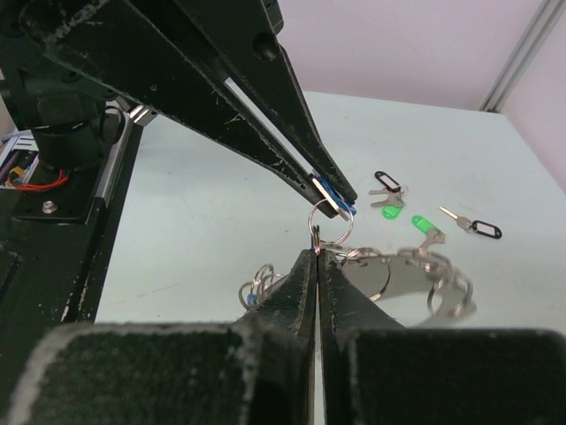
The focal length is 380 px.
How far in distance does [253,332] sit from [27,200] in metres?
0.499

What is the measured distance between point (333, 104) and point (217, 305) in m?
0.448

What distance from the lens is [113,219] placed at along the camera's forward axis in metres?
0.462

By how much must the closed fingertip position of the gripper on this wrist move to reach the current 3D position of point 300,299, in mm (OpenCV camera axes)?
(-10, 3, -56)

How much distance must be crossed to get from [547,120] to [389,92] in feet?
1.025

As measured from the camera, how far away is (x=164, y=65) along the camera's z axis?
0.104 metres

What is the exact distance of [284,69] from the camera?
12.0 centimetres

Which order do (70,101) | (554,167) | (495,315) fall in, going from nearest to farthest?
(70,101) → (495,315) → (554,167)

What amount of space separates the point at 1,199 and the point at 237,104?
441mm

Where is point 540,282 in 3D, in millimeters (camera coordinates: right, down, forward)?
(348, 94, 479)

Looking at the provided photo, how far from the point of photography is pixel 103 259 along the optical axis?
1.392 feet

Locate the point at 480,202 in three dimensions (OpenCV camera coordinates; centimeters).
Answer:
(31.2, -1.6, 57.1)

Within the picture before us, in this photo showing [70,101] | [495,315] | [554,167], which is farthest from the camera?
[554,167]

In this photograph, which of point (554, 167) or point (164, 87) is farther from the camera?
point (554, 167)

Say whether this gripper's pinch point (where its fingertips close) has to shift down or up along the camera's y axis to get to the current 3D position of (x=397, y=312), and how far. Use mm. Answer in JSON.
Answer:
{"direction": "down", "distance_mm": 94}

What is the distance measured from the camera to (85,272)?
1.340ft

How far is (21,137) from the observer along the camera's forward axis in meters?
0.524

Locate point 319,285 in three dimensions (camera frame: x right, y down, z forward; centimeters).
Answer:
(1.1, 2.1, 10.7)

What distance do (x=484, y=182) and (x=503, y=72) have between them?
12.81 inches

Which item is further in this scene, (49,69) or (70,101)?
(70,101)

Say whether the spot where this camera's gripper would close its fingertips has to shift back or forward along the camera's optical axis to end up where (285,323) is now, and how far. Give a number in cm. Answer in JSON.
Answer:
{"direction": "back", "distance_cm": 7.1}

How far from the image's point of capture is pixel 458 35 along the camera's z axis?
71.2 cm

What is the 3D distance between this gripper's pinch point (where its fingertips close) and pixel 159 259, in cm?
31.9

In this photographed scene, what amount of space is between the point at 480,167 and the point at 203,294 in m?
0.511

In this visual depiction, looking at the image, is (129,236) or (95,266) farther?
(129,236)

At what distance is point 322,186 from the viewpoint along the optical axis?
5.81 inches

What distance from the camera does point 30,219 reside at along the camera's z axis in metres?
0.435
